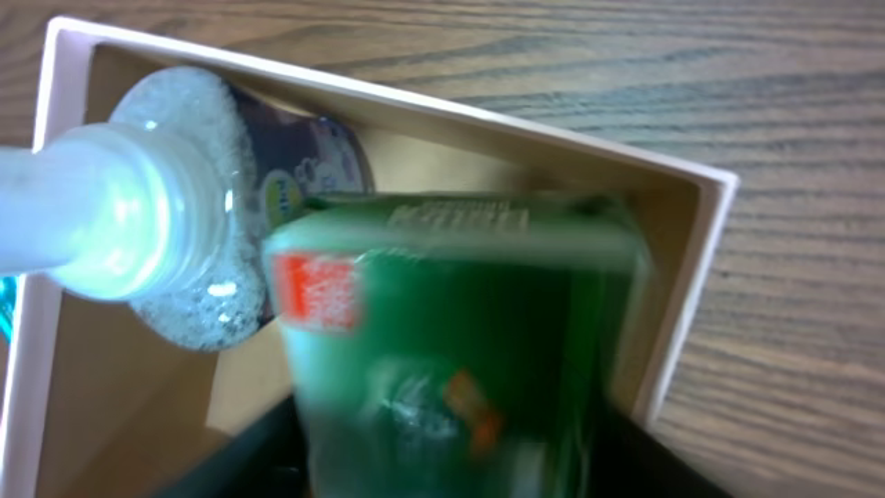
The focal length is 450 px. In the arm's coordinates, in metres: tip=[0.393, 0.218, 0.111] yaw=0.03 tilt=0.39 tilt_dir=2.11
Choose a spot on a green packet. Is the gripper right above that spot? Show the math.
Green packet: at (457, 346)
Going straight down, the gripper lands at: (437, 411)
Gap right in the image ≈ 0.009 m
Gap up in the image ≈ 0.024 m
Image right, in the arm's axes = (cos(yaw), sin(yaw)) = (cos(0.03), sin(0.03)) = (1.000, 0.030)
Image up, in the arm's axes = (-sin(yaw), cos(yaw)) = (-0.030, 1.000)
Move = gap right × image right + gap up × image up = 0.009 × (1.000, 0.030) + 0.024 × (-0.030, 1.000) = (0.008, 0.024) m
Goal = tip + move = (0.393, 0.218) + (0.008, 0.024) = (0.401, 0.242) m
Distance to move = √(0.008² + 0.024²) = 0.025 m
Lined up (within 0.02 m)? 0.025 ≥ 0.02, so no
